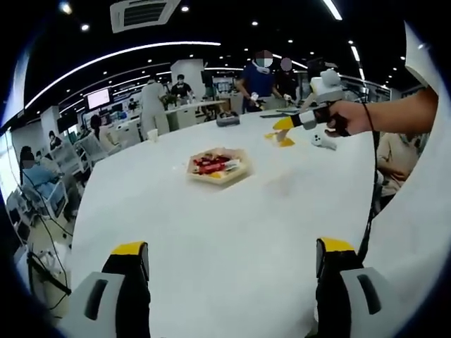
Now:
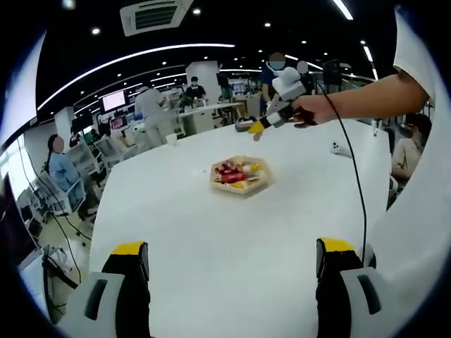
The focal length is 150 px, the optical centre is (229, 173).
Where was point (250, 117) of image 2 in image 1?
[231, 113]
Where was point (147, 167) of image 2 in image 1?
[129, 162]
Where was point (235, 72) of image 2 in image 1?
[219, 71]
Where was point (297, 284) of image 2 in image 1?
[280, 274]
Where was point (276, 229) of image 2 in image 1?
[255, 217]
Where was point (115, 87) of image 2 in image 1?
[101, 85]
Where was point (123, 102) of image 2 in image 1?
[108, 100]
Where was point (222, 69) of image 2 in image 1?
[207, 67]
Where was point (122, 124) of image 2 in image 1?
[106, 123]
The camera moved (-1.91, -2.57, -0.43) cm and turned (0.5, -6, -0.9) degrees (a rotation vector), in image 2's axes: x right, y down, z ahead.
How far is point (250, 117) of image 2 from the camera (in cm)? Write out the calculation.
In image 1: (231, 113)
Lens distortion: small
Without the rotation = (231, 113) rotated by (-0.5, 6, 0.9) degrees = (248, 114)
Shift in y = 114 - 117 = -3 px, too small to triangulate
Depth by eye ≈ 102.6 cm
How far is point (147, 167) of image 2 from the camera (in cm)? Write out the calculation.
In image 1: (129, 162)
Lens distortion: too large to triangulate
Depth by eye ≈ 69.6 cm
